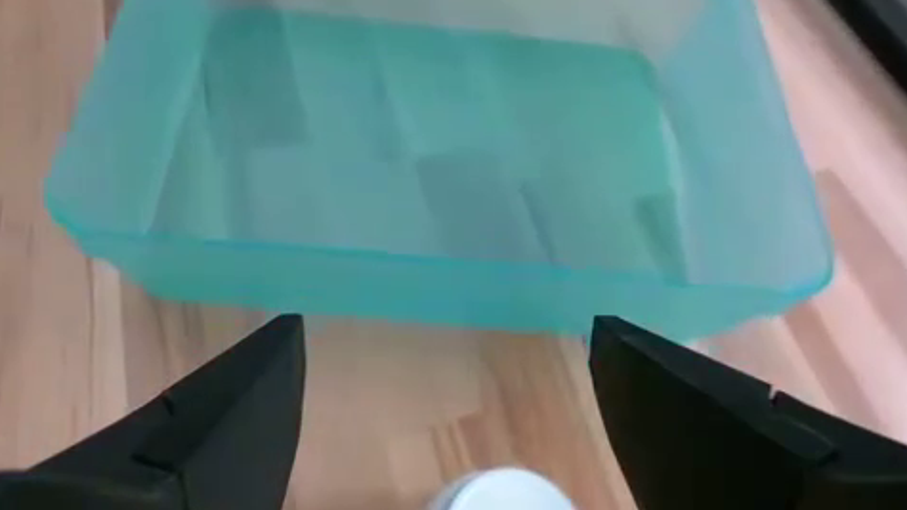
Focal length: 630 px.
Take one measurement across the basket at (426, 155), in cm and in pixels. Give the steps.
Actual size ≈ 24.7 cm
Edge pixels: (90, 80), (795, 142)
Apparent size = √((795 − 90)² + (142 − 80)²) = 708 px
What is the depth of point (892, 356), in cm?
25.8
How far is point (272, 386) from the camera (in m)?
0.09
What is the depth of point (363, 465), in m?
0.22
